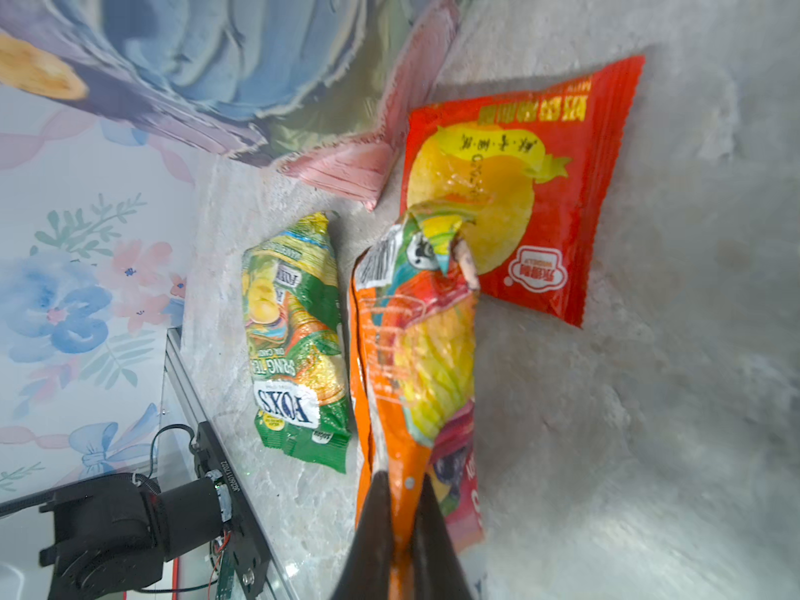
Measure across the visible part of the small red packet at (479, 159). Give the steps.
True size ≈ 8.7 cm
Edges: (406, 142), (606, 190)
Apparent size = √((606 - 406)² + (190 - 142)²) = 206 px
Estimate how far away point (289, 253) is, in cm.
22.3
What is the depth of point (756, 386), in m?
0.10
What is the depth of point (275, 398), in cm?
25.7
